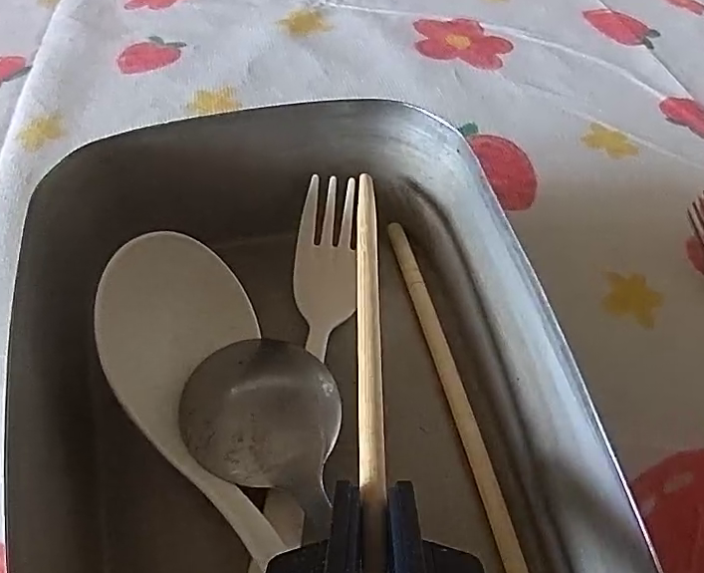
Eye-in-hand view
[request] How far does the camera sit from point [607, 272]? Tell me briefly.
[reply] Point [607, 272] sits about 0.211m away.
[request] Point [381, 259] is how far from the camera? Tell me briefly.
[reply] About 0.206m.
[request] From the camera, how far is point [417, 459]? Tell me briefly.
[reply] Approximately 0.163m.
